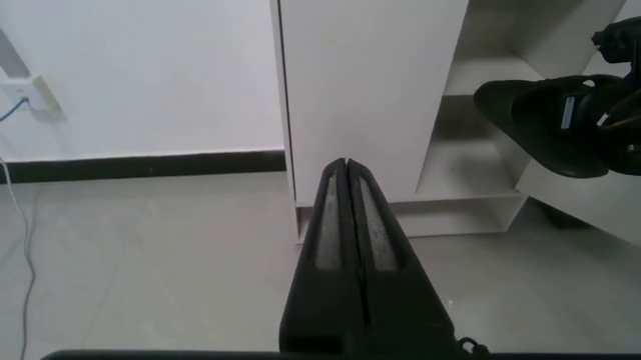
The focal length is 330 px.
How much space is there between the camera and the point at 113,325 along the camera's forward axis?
54.1 cm

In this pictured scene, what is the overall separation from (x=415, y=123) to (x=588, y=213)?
1.054 ft

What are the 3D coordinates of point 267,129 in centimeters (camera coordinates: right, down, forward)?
(-10.9, -11.7, 70.2)

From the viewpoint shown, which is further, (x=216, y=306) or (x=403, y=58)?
(x=216, y=306)

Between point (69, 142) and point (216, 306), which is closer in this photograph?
point (216, 306)

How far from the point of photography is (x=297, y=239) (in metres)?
0.628

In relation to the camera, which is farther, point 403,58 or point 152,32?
point 152,32

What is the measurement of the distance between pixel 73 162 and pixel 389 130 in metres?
0.688

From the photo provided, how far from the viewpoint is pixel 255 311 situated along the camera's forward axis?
21.99 inches

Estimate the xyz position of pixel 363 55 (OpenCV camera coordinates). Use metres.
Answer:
(0.053, -0.154, 0.389)

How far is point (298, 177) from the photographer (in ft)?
1.690

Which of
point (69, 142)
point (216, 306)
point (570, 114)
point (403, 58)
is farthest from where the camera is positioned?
point (69, 142)

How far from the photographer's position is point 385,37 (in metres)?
0.377

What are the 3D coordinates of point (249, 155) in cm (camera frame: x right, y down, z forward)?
(-15.5, -6.4, 73.8)

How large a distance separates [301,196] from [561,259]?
531 millimetres

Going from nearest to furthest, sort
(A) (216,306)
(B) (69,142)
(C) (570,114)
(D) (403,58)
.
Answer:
(C) (570,114) < (D) (403,58) < (A) (216,306) < (B) (69,142)

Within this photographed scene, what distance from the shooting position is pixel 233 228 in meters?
0.671

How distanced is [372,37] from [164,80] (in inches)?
16.95

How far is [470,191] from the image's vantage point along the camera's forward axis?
585mm

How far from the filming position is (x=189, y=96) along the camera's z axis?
0.643m

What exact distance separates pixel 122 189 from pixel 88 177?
0.087 m

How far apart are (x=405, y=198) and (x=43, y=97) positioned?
692 millimetres

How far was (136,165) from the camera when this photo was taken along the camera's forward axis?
0.728 metres
